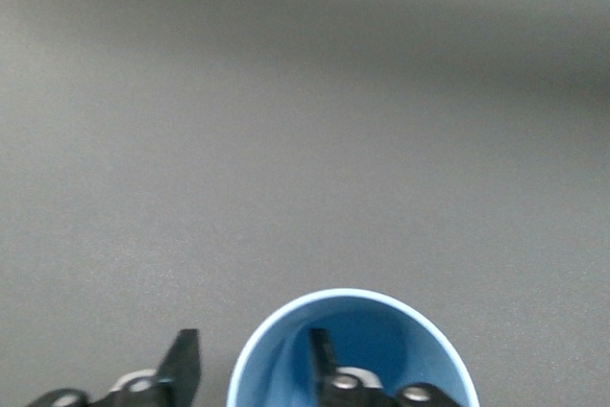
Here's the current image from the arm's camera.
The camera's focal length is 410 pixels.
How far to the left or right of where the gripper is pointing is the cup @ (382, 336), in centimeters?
Just about 5.7 centimeters right.
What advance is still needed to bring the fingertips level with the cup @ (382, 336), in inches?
The cup @ (382, 336) is 0.8 inches ahead.
